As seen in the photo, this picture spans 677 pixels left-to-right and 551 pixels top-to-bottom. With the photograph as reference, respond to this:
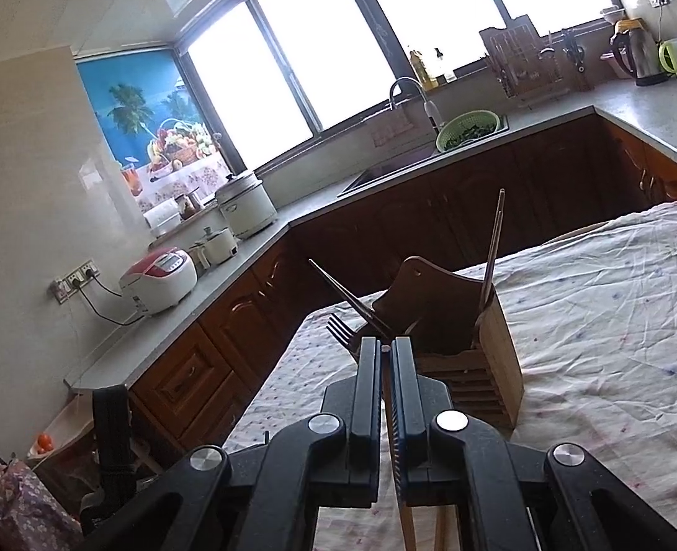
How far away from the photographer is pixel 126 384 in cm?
96.3

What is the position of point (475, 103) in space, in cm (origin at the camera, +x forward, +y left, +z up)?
(164.4, -65.4, 83.6)

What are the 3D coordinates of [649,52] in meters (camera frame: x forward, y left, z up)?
(0.850, -1.100, 0.793)

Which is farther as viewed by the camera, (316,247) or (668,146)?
(316,247)

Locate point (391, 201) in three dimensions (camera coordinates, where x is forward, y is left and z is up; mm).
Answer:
(1532, -216, 301)

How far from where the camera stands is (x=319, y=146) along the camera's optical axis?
7.042 feet

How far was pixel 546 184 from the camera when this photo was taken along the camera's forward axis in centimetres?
124.7

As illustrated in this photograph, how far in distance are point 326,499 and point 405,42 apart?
2.216m

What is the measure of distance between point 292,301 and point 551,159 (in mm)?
1216

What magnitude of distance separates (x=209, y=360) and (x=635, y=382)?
1239mm

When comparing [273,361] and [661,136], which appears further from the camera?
[273,361]

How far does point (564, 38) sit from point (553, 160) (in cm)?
61.5

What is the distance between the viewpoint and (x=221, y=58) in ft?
7.351

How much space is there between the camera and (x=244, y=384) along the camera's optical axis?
4.451 feet

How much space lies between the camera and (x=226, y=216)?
1.912 metres

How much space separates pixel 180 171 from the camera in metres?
2.167

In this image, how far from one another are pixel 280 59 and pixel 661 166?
2.161m

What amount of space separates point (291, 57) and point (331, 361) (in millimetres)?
2112

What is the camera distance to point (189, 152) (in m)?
2.255

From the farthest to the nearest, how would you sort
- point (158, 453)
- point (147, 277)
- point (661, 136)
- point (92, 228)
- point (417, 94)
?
point (417, 94), point (92, 228), point (147, 277), point (158, 453), point (661, 136)

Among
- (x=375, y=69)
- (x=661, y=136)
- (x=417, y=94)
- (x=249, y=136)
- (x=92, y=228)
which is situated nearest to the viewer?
(x=661, y=136)

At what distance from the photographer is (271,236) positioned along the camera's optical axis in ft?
5.530

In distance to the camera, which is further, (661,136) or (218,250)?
(218,250)
